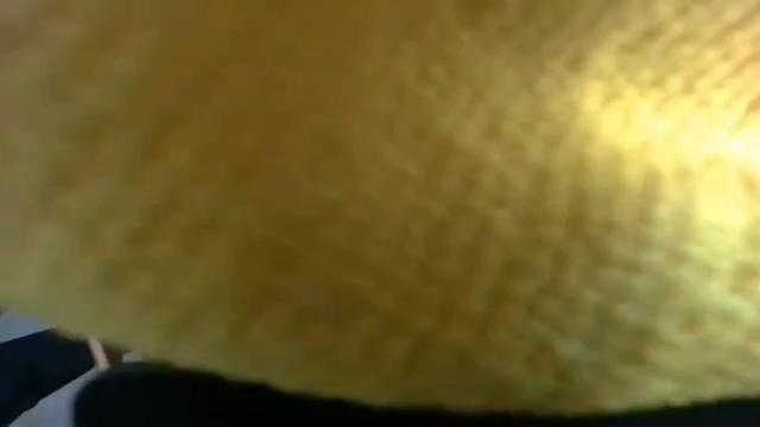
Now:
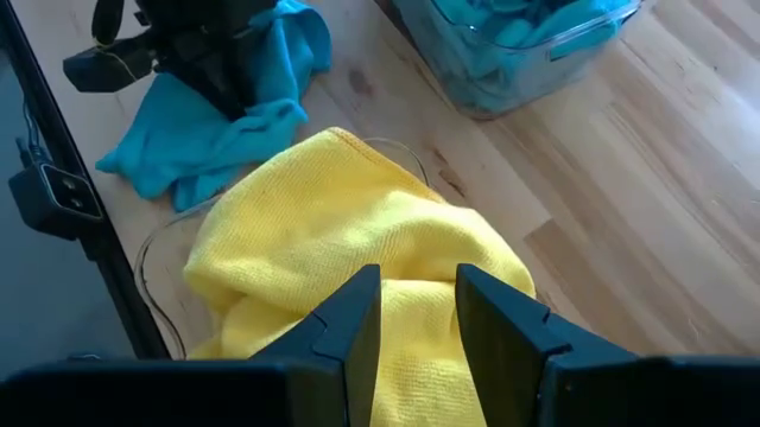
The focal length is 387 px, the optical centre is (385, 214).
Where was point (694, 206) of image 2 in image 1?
out of view
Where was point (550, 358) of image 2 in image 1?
on the gripper
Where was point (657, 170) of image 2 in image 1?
out of view
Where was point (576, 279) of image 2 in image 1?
out of view
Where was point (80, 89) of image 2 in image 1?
out of view
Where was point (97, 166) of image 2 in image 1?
out of view
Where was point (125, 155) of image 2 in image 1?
out of view
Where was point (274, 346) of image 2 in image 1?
on the gripper
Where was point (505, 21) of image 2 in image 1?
out of view
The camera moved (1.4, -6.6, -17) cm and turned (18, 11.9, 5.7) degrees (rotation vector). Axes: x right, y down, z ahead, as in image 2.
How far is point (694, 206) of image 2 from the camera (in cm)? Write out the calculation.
Match in image 1: out of view, so can't triangulate
Estimated depth ~ 32.5 cm
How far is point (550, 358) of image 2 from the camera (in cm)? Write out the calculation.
Match in image 1: it moves with the camera, so can't triangulate
Estimated depth ~ 5.8 cm
